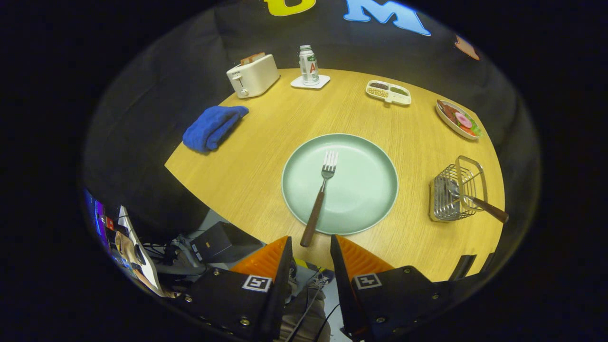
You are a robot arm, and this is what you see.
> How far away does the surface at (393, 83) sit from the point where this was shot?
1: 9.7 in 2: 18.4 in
2
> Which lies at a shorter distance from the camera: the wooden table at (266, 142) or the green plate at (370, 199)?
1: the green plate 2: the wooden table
1
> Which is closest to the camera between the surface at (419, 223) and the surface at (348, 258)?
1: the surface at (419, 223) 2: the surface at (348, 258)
2
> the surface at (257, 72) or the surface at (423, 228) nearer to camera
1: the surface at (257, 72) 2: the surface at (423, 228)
2
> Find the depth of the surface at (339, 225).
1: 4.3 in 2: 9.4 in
2
